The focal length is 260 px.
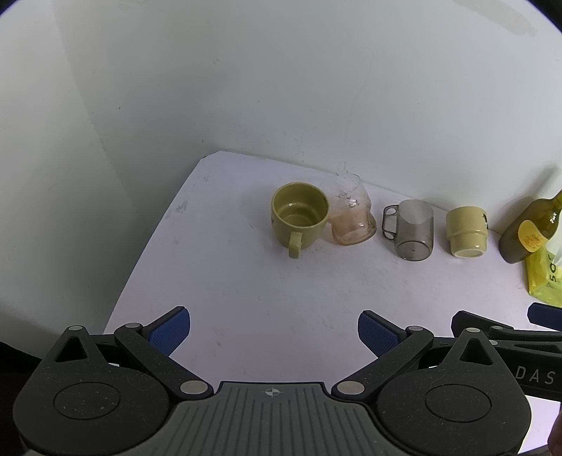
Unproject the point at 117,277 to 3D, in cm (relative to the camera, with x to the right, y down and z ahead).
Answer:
(-57.4, 12.9, 80.8)

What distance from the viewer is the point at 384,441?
0.04 m

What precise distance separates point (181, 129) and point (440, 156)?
1.691ft

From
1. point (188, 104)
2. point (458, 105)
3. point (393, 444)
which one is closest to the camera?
point (393, 444)

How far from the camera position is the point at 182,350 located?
0.31 meters

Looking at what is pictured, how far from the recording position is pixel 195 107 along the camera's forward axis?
43.4 cm

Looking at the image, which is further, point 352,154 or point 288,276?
point 352,154

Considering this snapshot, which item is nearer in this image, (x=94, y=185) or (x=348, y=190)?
(x=348, y=190)

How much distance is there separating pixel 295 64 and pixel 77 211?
64.3cm

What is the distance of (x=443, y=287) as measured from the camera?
1.181 feet

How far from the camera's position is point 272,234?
1.329 feet

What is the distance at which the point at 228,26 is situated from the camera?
0.960ft

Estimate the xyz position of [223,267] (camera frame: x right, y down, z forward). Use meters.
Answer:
(-0.077, 0.038, 0.376)

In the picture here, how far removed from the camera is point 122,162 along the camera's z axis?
2.025ft

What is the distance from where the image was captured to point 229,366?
304 millimetres

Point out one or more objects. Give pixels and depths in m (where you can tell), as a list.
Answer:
- yellow label (527, 233)
- pinkish tint (351, 218): 0.379 m
- smoky grey transparent plastic mug (415, 230)
- yellow tissue pack (544, 277)

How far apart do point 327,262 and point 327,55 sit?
0.32m

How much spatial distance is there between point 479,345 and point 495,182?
50.5cm
